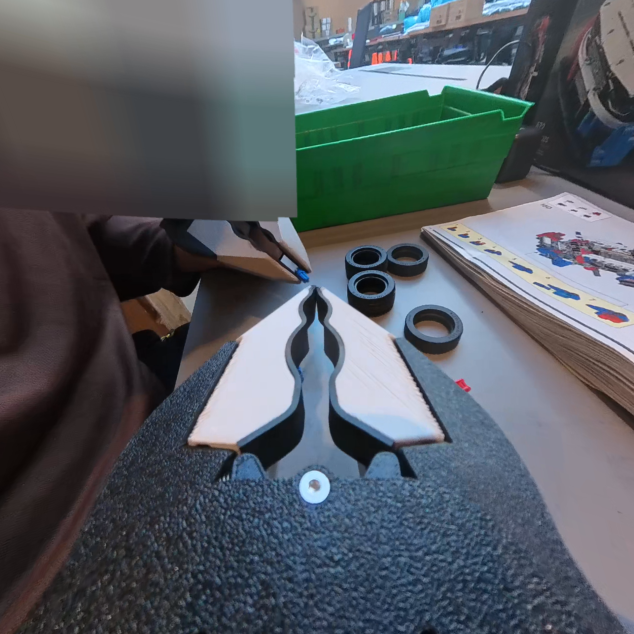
**Could you estimate how far the pin at (302,273) is from the camera?**
0.170 metres.

**I need to know which of the open instruction booklet at (548,274) and the green bin at (394,161) is farther from the camera.**
The green bin.

**What's the depth of the spot at pixel (428,366) in this frame?**
0.086 metres.

**When you look at this photo, can you tell me which of the two, the spot at pixel (534,280) or the spot at pixel (540,34), is positioned farther away from the camera that took it?**
The spot at pixel (540,34).

**What's the z-distance of the spot at pixel (162,417) from the camera?**
0.069 metres.

**Is the spot at pixel (199,292) nearer than 0.23 metres to the camera or not?**
No.

**Find the distance between the spot at pixel (455,585) and the camera.**
0.040 metres.

**How much distance lies between the green bin at (394,161) and the open instruction booklet at (548,274), point to point?**
0.199 metres.

